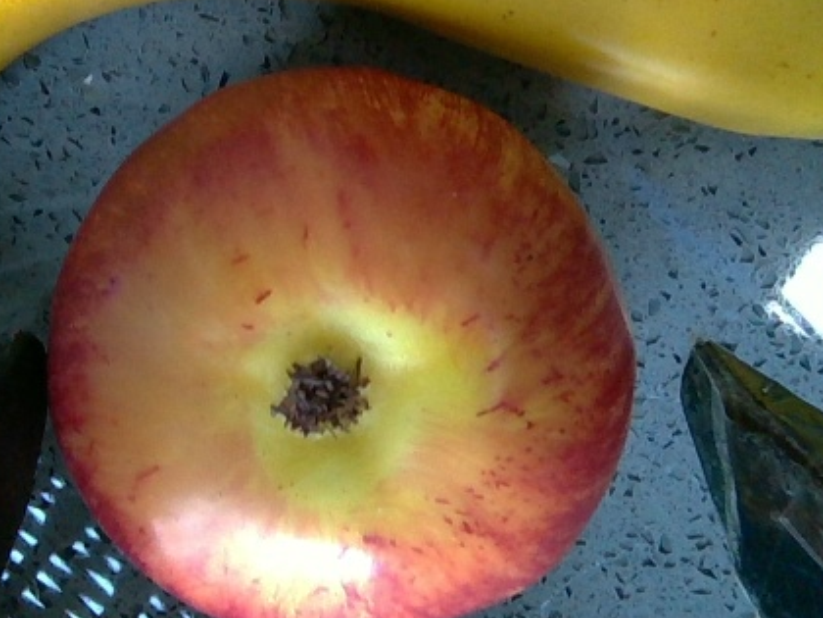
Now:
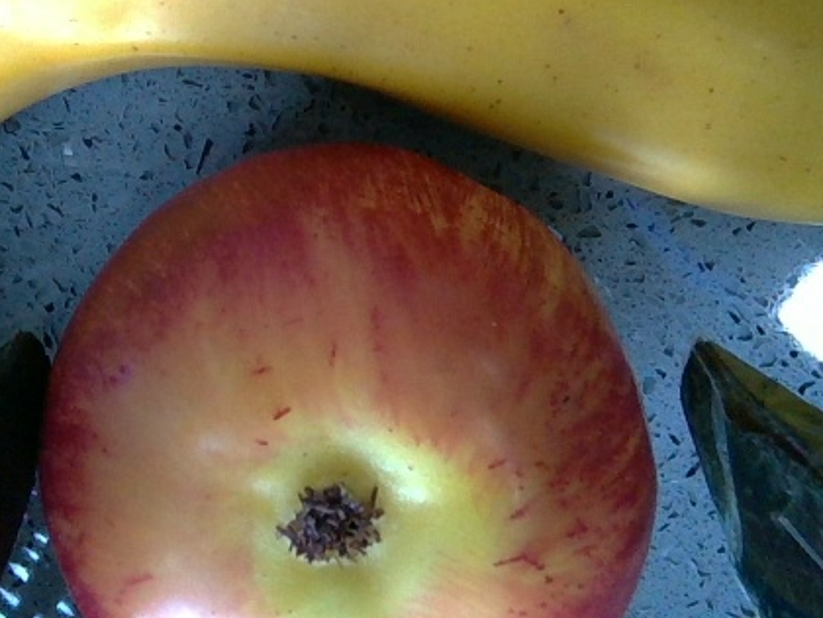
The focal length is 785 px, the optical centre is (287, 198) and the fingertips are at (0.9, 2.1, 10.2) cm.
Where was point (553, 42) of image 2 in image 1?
out of view
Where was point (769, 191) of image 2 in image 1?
[771, 100]
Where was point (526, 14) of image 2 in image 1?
out of view
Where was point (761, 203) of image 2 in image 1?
[764, 113]
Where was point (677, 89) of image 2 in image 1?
out of view
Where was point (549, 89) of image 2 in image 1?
out of view
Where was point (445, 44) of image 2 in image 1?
out of view
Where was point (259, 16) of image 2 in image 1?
out of view
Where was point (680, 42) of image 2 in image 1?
out of view
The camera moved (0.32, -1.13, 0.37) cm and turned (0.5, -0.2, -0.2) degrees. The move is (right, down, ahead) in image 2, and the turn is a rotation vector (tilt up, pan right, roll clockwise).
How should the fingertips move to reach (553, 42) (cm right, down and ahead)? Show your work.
In image 1: out of view, so can't triangulate
Depth by eye ≈ 9.7 cm
Right of the camera = (x - centre x) * depth / focal length = (553 - 287) * 9.7 / 785 = 3.3 cm
Down from the camera = (y - centre y) * depth / focal length = (42 - 198) * 9.7 / 785 = -1.9 cm
From the fingertips = (right, down, depth) - fingertips = (3.3, -1.9, 9.7) - (0.9, 2.1, 10.2) = (2.4, -4.0, -0.5) cm
Between the fingers? no
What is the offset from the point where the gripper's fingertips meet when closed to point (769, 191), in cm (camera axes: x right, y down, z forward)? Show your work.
In image 1: (771, 100)
Lens distortion: small
Corrected for the turn = (771, 100) rotated by (-0.5, 0.2, 0.2) degrees = (775, 108)
Parallax in y = 108 - 191 = -83 px
Pixels from centre = 108 - 198 = -90 px
Depth = (focal length * move down - pixels from centre * move ahead) / parallax = (785 * (-1.13) - (-90) * 0.37) / (-83) = (-887.05 - (-33.3)) / (-83) = -853.75 / (-83) = 10.3 cm
Right of the camera = (x - centre x) * depth / focal length = (769 - 287) * 10.3 / 785 = 6.3 cm
Down from the camera = (y - centre y) * depth / focal length = (191 - 198) * 10.3 / 785 = -0.1 cm
From the fingertips = (right, down, depth) - fingertips = (6.3, -0.1, 10.3) - (0.9, 2.1, 10.2) = (5.4, -2.2, 0.1) cm
Between the fingers? no
